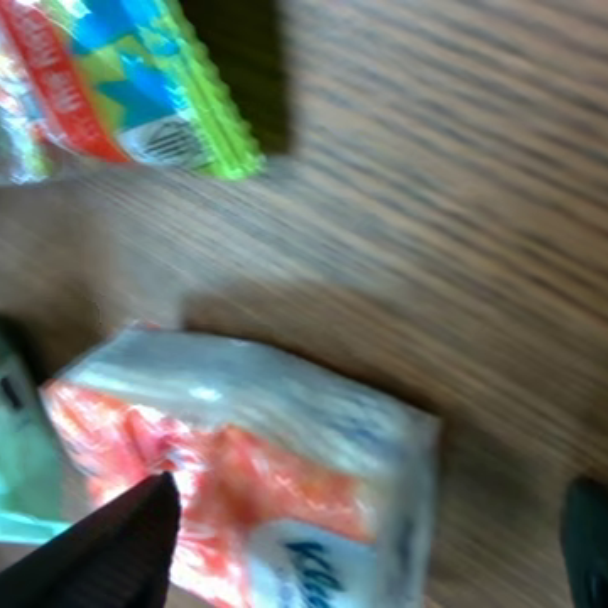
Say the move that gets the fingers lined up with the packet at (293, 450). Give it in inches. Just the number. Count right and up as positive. (-0.5, 0.5)
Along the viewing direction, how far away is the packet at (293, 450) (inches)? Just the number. 3.5
